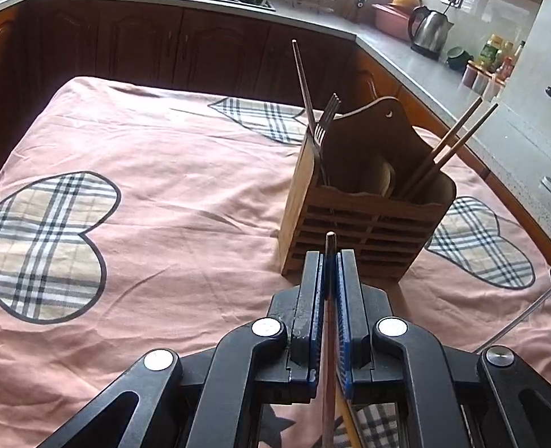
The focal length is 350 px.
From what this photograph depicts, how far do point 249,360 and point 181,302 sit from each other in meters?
0.252

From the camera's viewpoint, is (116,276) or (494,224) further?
(494,224)

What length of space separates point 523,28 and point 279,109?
1164mm

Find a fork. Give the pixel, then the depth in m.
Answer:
(324, 128), 0.315 m

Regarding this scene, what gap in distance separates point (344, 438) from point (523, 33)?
1.495 metres

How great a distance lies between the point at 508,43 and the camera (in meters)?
1.041

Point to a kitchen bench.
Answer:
(144, 208)

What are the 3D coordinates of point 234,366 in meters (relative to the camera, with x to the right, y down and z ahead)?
(-0.010, 0.031, 0.072)

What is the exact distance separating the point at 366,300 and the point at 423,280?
34.3 cm

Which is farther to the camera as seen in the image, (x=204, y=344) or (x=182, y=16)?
(x=182, y=16)

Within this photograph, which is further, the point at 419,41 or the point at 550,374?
the point at 419,41

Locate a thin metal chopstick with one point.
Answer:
[328,393]

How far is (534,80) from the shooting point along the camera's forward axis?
0.777 meters

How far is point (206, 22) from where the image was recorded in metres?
1.174

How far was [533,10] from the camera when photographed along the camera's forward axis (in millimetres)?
904

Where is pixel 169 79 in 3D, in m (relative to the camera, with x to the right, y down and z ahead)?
(-0.457, -0.577, 1.314)

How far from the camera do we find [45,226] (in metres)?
0.321

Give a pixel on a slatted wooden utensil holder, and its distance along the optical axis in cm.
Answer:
(365, 222), 31.9 cm

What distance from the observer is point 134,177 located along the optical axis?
1.353 feet

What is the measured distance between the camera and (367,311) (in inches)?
3.52

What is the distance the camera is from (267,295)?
339 millimetres
